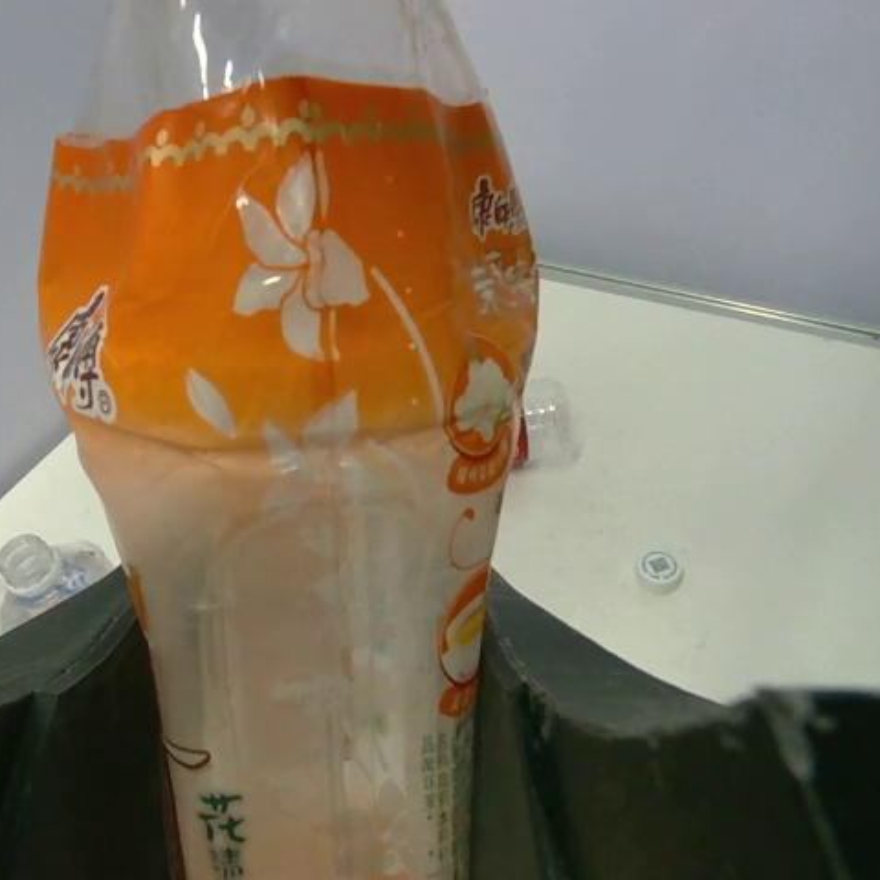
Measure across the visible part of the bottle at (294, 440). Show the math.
Real span ~ 4.2 cm
Opposite edges: (76, 440), (516, 440)
Apparent span = 516 - 76 = 440 px
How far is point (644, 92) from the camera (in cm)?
70.3
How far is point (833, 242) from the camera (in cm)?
70.1
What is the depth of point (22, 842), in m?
0.063
